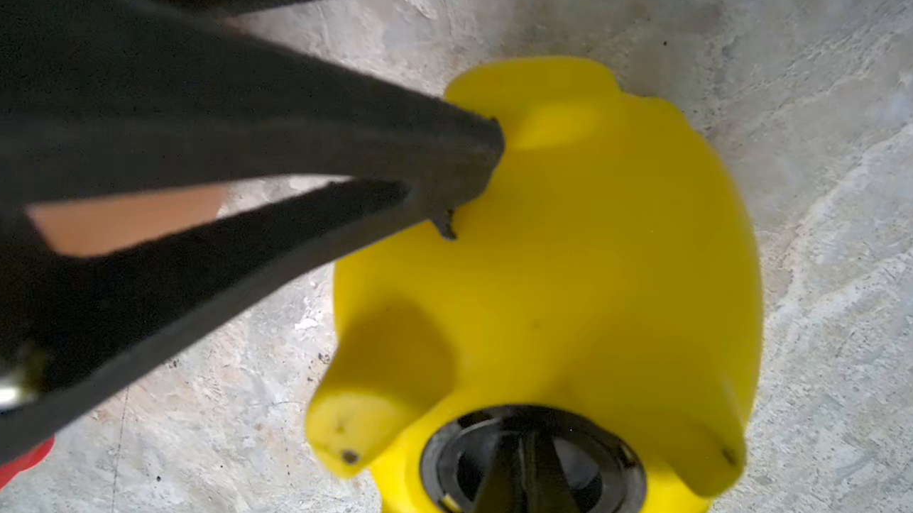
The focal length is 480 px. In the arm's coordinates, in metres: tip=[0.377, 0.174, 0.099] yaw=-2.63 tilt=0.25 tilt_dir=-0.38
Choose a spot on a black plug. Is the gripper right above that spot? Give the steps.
Black plug: at (612, 470)
Spot straight below the gripper: (555, 256)
Error right in the image ≈ 0.019 m
Error up in the image ≈ 0.001 m
Image right, in the arm's axes = (cos(yaw), sin(yaw)) = (cos(-2.63), sin(-2.63)) = (-0.872, -0.490)
Image up, in the arm's axes = (-sin(yaw), cos(yaw)) = (0.490, -0.872)
Move = error right × image right + error up × image up = 0.019 × (-0.872, -0.490) + 0.001 × (0.490, -0.872) = (-0.016, -0.010) m
Goal = tip + move = (0.377, 0.174) + (-0.016, -0.010) = (0.361, 0.164) m
Distance to move = √((-0.016)² + (-0.010)²) = 0.019 m
Lined up (within 0.02 m)? 0.019 < 0.02, so yes
